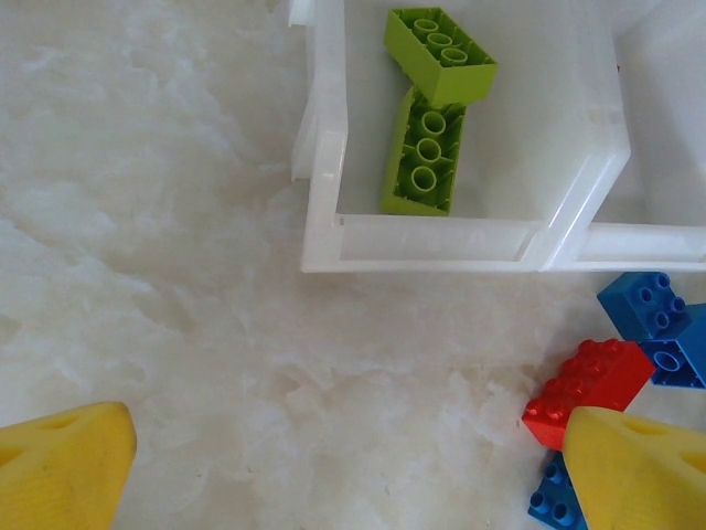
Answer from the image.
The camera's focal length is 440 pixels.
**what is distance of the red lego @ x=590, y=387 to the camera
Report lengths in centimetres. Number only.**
21.3

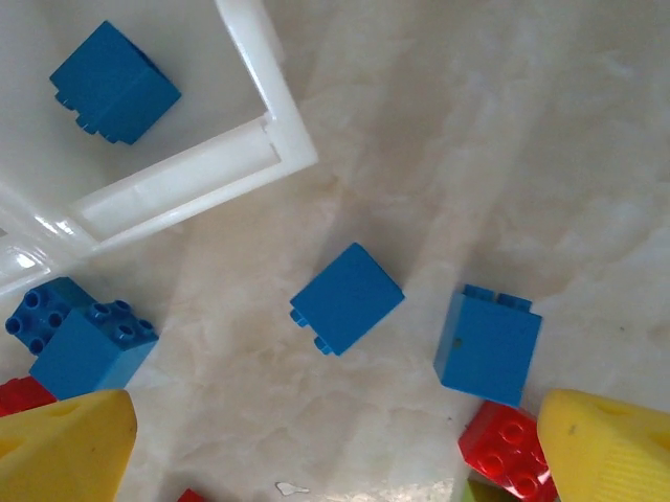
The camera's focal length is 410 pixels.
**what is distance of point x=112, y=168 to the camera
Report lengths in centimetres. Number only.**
21.7

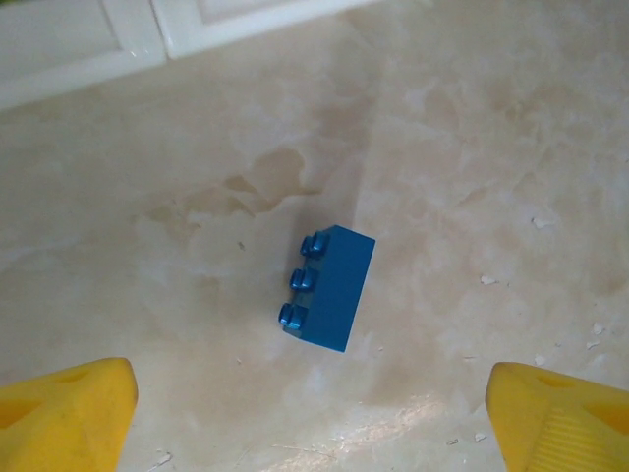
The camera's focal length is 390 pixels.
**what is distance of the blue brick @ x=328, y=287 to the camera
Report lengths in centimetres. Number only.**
15.4

